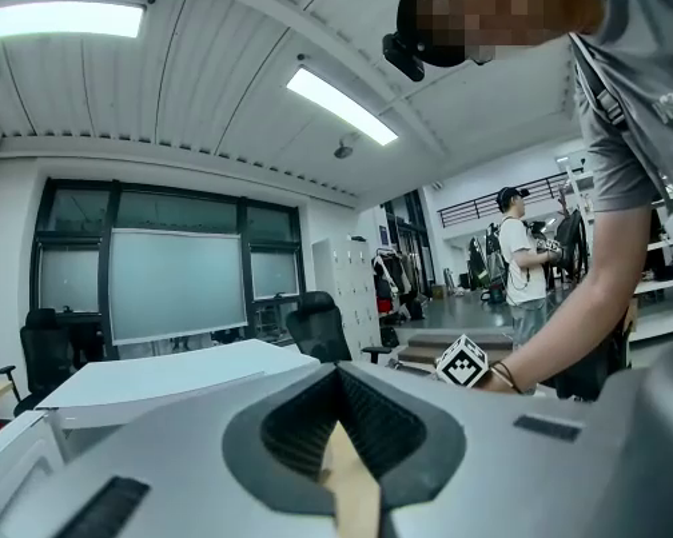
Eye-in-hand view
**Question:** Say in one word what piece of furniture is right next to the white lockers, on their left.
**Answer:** chair

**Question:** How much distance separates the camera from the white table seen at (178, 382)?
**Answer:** Close to 0.26 m.

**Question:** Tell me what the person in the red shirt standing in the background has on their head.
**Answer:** The person standing in the background is wearing a white shirt, not a red one, and has a dark cap on.

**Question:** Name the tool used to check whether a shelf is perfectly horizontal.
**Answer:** a spirit level

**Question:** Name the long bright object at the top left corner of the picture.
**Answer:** a ceiling light

